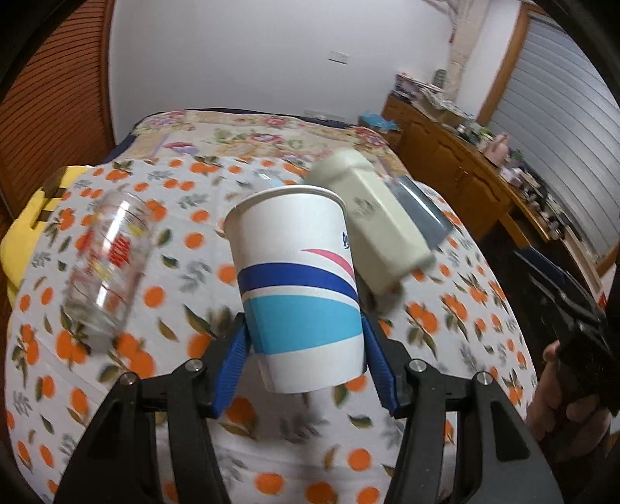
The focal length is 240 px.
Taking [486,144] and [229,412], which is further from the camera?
[486,144]

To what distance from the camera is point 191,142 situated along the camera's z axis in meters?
0.788

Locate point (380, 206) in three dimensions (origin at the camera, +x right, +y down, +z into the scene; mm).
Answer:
(64, -46, 200)

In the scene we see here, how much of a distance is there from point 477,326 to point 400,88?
2253 millimetres

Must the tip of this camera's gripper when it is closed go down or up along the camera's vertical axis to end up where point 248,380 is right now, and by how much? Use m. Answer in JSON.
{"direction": "down", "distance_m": 0.055}

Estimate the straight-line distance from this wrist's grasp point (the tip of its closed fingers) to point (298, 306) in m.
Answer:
0.047

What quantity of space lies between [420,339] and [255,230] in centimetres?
20.4

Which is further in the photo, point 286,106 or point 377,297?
point 286,106

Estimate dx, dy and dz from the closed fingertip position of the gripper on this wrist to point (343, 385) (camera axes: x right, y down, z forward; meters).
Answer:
(0.028, 0.067, 0.039)

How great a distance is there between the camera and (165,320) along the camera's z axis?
163 mm

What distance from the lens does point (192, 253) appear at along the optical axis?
0.208 m

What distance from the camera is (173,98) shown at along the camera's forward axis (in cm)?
139.0

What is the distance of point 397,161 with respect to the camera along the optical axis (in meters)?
1.095

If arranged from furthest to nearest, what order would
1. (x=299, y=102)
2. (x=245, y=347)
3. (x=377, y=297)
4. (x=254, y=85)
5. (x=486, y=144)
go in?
(x=299, y=102), (x=254, y=85), (x=486, y=144), (x=377, y=297), (x=245, y=347)

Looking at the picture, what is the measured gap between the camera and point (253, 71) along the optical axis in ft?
4.692

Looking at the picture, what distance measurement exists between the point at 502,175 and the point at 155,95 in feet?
8.423

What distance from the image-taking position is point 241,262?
0.098 meters

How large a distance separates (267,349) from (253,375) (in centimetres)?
8.9

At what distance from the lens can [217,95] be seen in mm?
1506

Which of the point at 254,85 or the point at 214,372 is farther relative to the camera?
the point at 254,85

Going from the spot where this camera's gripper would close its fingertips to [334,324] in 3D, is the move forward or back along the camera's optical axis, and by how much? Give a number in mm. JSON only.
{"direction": "back", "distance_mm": 42}

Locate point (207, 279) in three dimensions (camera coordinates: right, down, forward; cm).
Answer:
(-8.9, 1.9, 19.6)

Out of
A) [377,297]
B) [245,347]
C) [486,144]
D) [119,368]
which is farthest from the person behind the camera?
[486,144]

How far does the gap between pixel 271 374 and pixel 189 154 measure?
87.4 cm

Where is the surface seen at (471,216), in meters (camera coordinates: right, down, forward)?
(1.000, -0.257, 1.197)

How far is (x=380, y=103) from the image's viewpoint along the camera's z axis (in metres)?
1.873

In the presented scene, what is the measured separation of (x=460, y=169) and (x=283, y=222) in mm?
1612
